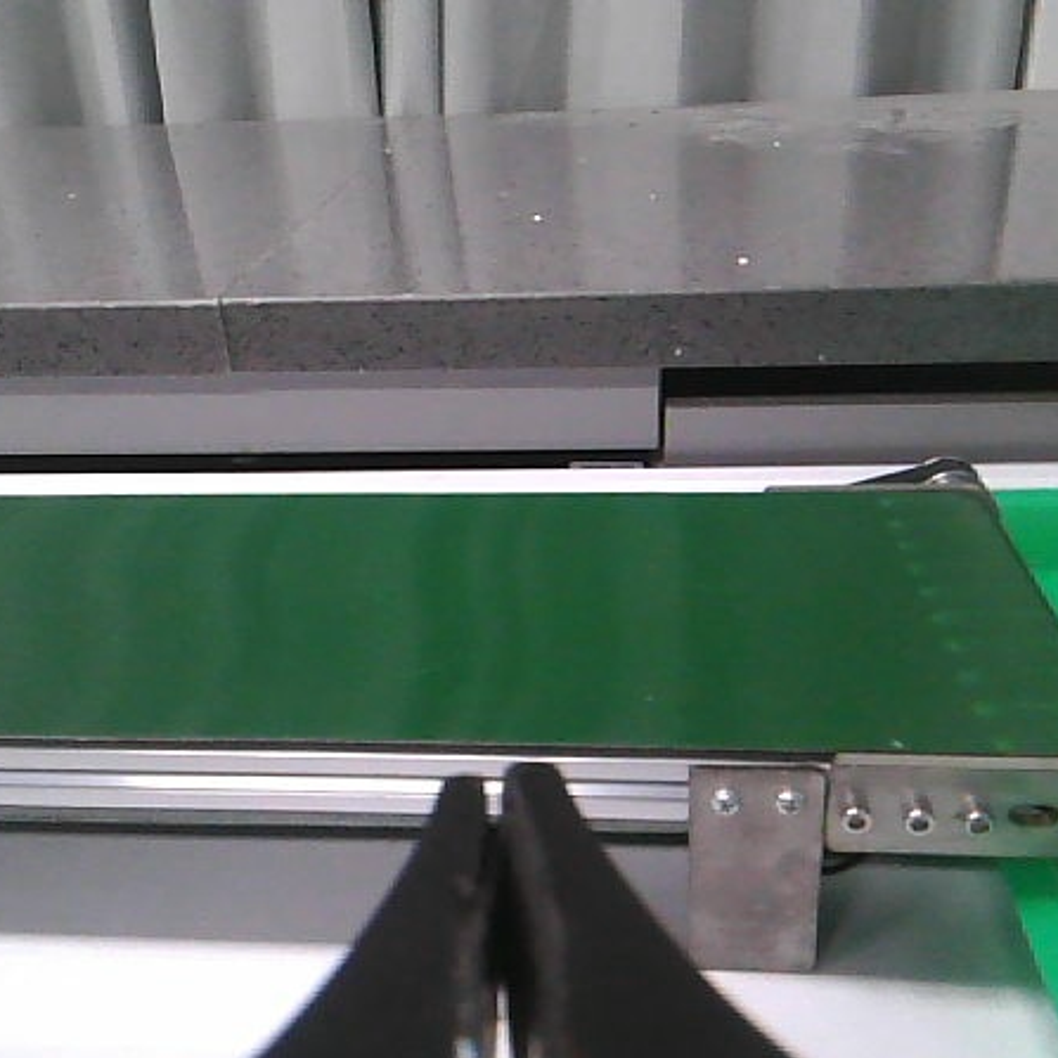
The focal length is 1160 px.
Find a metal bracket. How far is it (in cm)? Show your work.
Position in the image: (758, 815)
Opposite edges: (692, 867), (820, 867)
Size in the image = 820 - 692 = 128 px
True size ≈ 3.2 cm
Depth = focal length * true size / size in the image = 1160 * 3.2 / 128 = 29.0 cm
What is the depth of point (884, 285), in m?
0.55
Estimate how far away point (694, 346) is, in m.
0.57
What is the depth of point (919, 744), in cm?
29.1
